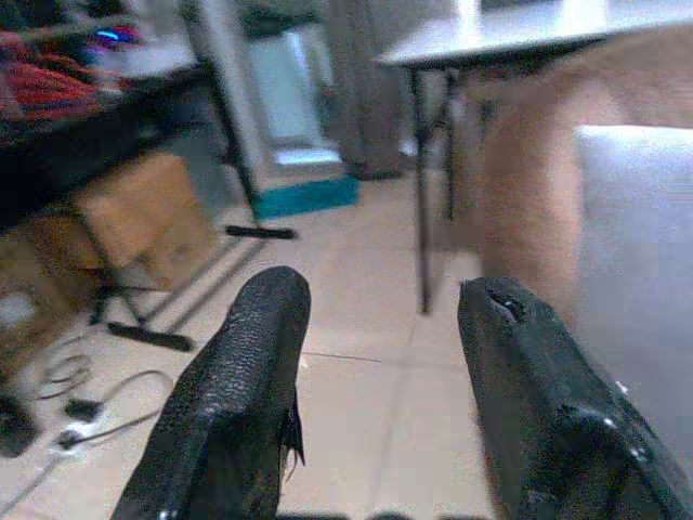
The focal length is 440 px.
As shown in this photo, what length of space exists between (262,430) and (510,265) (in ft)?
1.615

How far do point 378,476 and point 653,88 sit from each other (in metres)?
0.835

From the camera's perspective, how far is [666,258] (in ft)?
1.082

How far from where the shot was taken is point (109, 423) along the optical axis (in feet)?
3.729

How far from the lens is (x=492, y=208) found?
0.542 meters

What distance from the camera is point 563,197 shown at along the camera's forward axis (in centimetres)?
54.8

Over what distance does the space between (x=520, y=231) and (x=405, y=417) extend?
25.07 inches

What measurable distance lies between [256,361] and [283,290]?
0.77 inches

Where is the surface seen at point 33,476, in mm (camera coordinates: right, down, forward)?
(-752, 511, 1043)

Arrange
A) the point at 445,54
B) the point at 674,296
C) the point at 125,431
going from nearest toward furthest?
1. the point at 674,296
2. the point at 445,54
3. the point at 125,431

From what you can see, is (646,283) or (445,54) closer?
(646,283)

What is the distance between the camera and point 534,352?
6.8 cm

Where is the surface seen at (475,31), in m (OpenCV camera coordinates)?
(0.287, -0.530, 1.039)

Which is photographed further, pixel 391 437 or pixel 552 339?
pixel 391 437

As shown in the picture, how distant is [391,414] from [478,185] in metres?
0.648

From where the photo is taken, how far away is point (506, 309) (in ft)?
0.258

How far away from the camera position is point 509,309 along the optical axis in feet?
0.257

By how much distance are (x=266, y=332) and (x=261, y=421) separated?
0.014 meters

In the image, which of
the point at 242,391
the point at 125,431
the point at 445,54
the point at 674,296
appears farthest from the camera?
the point at 125,431

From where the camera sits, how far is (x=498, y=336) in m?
0.078

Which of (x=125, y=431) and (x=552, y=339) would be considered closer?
(x=552, y=339)

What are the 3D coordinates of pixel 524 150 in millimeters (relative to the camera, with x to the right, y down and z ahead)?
(221, -140, 572)

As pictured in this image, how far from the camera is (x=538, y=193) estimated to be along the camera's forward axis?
538 millimetres
